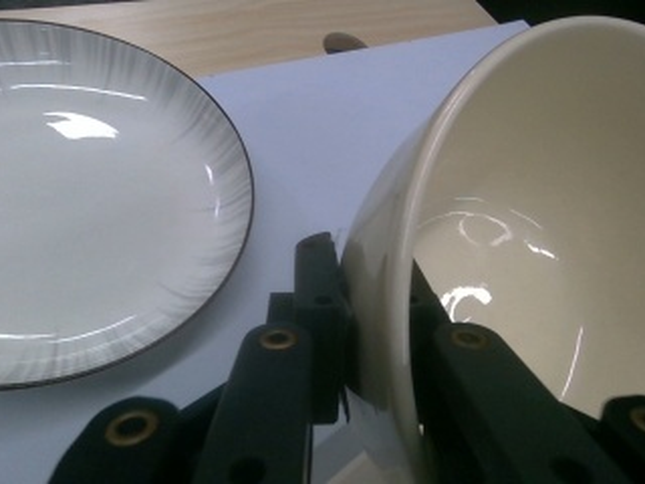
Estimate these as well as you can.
> What distance is there between pixel (581,132) and pixel (627,249) in cm? Number only.
3.6
> What distance is there between pixel (222,226) and pixel (150,366) in cm? Number only.
6.9
> What distance is there between pixel (226,75) and pixel (553,174) in cm? Number only.
21.7
> How much further from the lens than pixel (627,249) is pixel (226,75) in cm? Number only.
15.5
> Which one is farther, camera-wise: pixel (581,132) or pixel (63,279)?
pixel (63,279)
> How far does the camera sit from pixel (150,366) in cm? Number only.
18.0
